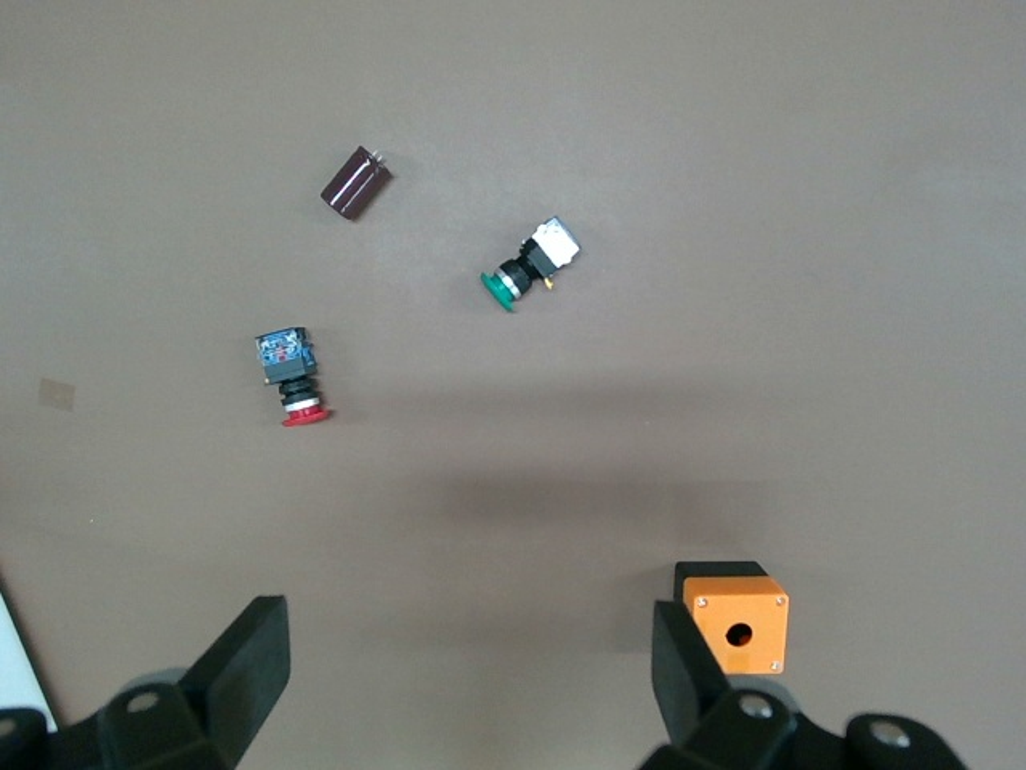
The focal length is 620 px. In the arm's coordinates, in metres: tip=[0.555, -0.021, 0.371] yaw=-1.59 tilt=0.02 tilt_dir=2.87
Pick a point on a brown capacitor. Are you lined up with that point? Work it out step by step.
Brown capacitor: pixel (364, 175)
Where the gripper would land: (502, 399)
Error right in the image ≈ -0.103 m
Error up in the image ≈ 0.181 m
Image right, in the arm's axes = (cos(yaw), sin(yaw)) = (cos(-1.59), sin(-1.59)) = (-0.019, -1.000)
Image up, in the arm's axes = (-sin(yaw), cos(yaw)) = (1.000, -0.019)
Move = error right · image right + error up · image up = -0.103 · (-0.019, -1.000) + 0.181 · (1.000, -0.019) = (0.183, 0.100) m
Goal = tip + move = (0.555, -0.021) + (0.183, 0.100) = (0.738, 0.079) m
Distance to move = √(0.183² + 0.100²) = 0.209 m
Lined up (within 0.02 m)? 0.209 ≥ 0.02, so no
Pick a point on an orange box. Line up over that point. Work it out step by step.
Orange box: pixel (739, 613)
Where the gripper would land: (502, 399)
Error right in the image ≈ 0.193 m
Error up in the image ≈ -0.171 m
Image right, in the arm's axes = (cos(yaw), sin(yaw)) = (cos(-1.59), sin(-1.59)) = (-0.019, -1.000)
Image up, in the arm's axes = (-sin(yaw), cos(yaw)) = (1.000, -0.019)
Move = error right · image right + error up · image up = 0.193 · (-0.019, -1.000) + (-0.171) · (1.000, -0.019) = (-0.175, -0.190) m
Goal = tip + move = (0.555, -0.021) + (-0.175, -0.190) = (0.380, -0.211) m
Distance to move = √((-0.175)² + (-0.190)²) = 0.258 m
Lined up already (within 0.02 m)? 0.258 ≥ 0.02, so no
